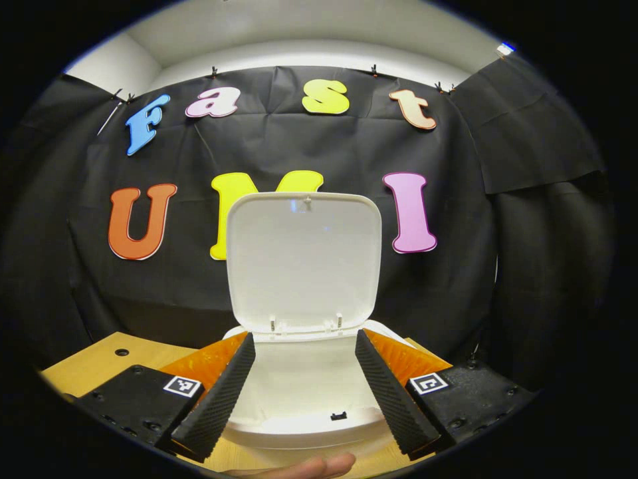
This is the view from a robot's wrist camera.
[INFO] the spot at pixel (310, 282) depth from viewpoint: 26.3 centimeters
[INFO] point-to-point distance the spot at pixel (428, 322)–the spot at pixel (452, 241): 33.3 centimeters
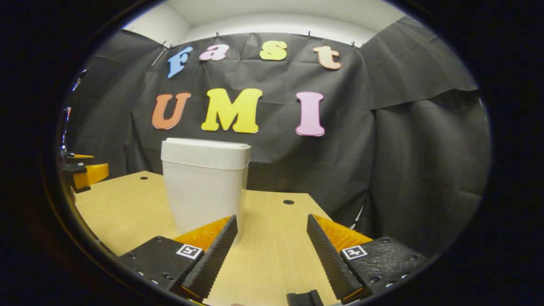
[INFO] the spot at pixel (257, 62) depth from viewpoint: 79.1 centimeters
[INFO] point-to-point distance the spot at pixel (203, 138)–the spot at pixel (236, 135): 20.5 centimeters
